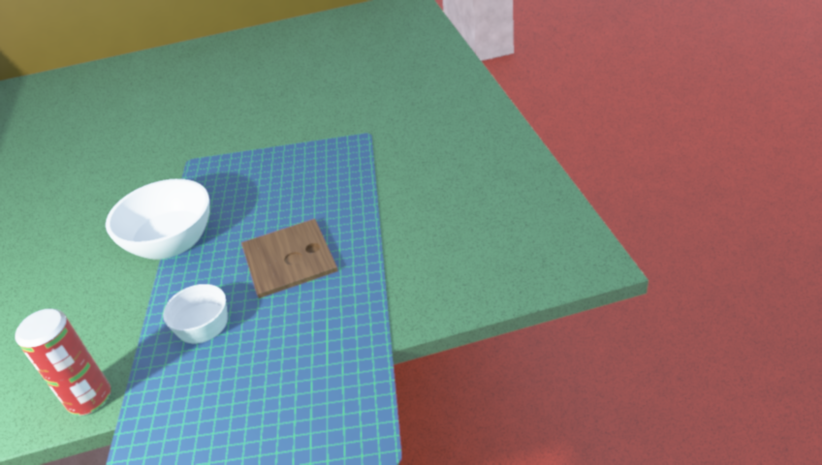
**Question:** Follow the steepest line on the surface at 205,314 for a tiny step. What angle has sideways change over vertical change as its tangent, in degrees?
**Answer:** 90

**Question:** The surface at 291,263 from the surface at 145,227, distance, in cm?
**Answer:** 26.2

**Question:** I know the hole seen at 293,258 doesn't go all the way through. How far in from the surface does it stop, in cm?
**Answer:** 0.3

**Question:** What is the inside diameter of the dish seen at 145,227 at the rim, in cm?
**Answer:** 14.0

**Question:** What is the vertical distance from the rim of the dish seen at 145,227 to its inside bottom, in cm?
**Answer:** 4.3

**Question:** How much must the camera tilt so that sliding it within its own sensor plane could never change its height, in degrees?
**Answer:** 49

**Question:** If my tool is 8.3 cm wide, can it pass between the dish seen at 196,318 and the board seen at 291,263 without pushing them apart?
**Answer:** nope

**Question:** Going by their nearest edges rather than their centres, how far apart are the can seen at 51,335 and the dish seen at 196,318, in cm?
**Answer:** 9.1

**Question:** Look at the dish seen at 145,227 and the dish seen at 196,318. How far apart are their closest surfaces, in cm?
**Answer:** 9.5

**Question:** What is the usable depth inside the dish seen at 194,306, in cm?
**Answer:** 2.8

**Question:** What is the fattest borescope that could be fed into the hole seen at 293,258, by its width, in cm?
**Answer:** 2.6

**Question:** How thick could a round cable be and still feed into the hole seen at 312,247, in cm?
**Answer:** 2.1

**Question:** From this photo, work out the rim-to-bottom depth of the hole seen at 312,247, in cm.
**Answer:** 0.7

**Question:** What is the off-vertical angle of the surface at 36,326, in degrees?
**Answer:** 90

